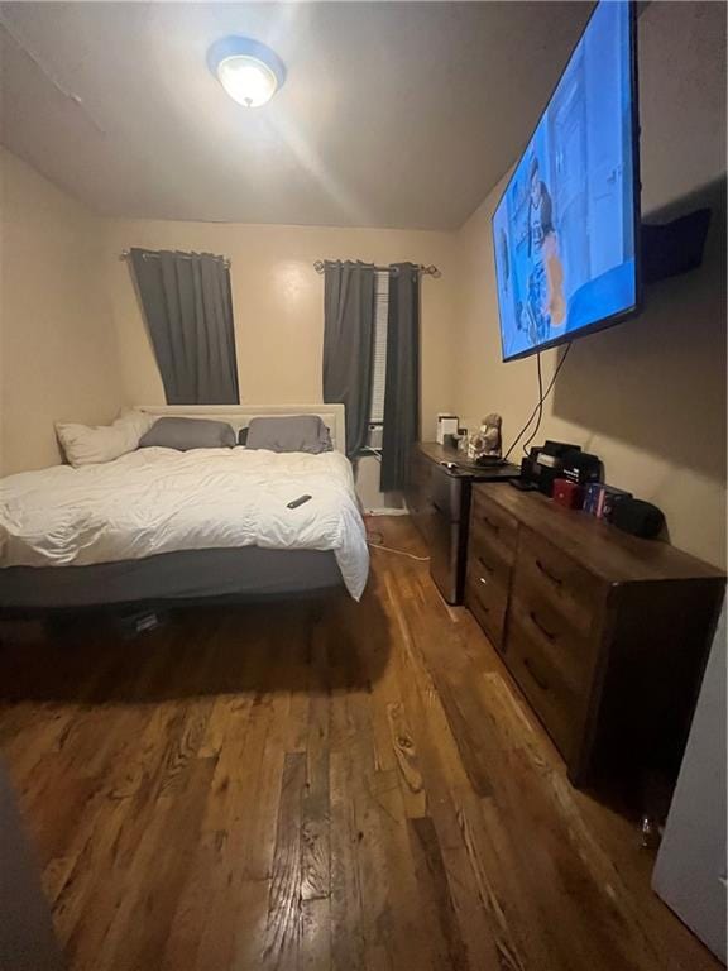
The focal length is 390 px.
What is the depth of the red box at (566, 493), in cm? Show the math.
Opposite edges: (566, 479), (566, 509)
Real size ~ 12.2 cm
Apparent size = 509 - 479 = 30 px
Depth = focal length * real size / apparent size = 390 * 12.2 / 30 = 158.6 cm
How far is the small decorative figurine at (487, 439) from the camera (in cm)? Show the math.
Opposite edges: (490, 413), (489, 457)
Real size ~ 27.2 cm
Apparent size = sqrt((490 - 489)**2 + (457 - 413)**2) = 44 px
Depth = focal length * real size / apparent size = 390 * 27.2 / 44 = 241.1 cm
